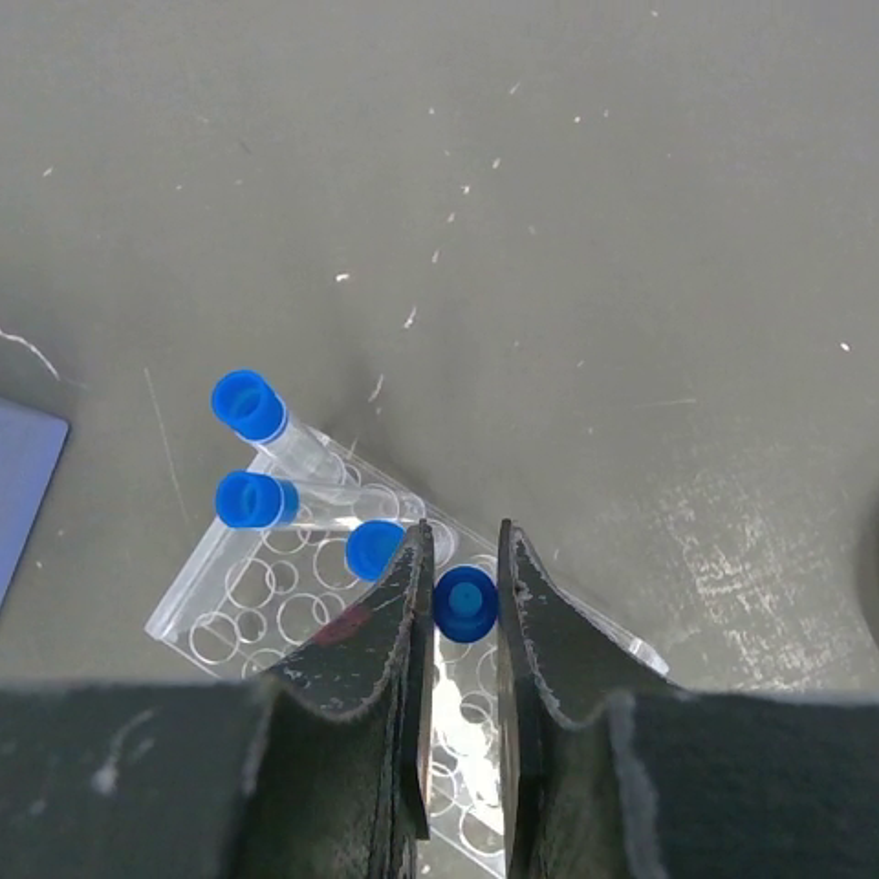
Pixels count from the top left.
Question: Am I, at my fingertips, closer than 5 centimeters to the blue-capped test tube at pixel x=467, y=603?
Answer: Yes.

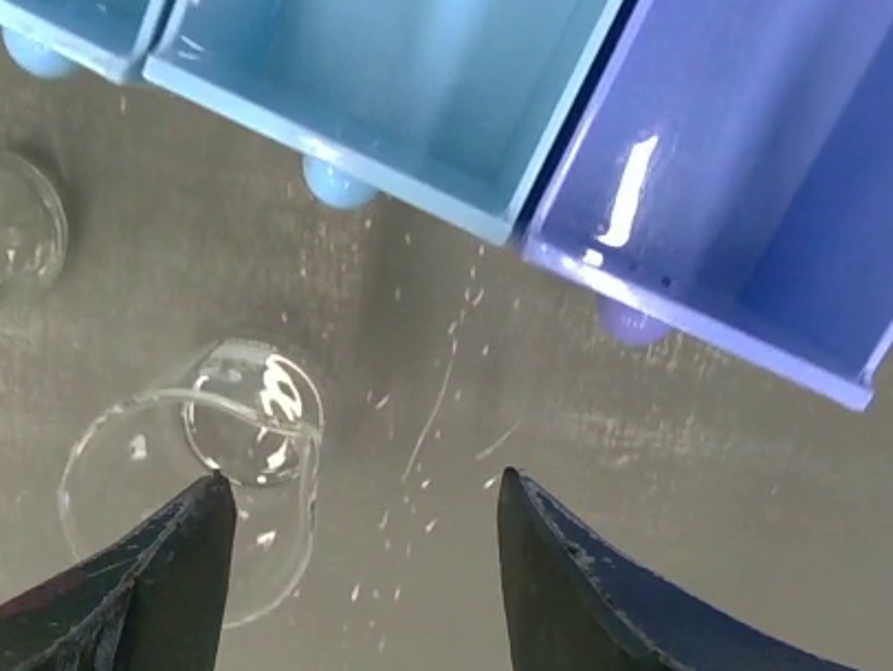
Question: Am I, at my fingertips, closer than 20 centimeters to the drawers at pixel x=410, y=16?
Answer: Yes.

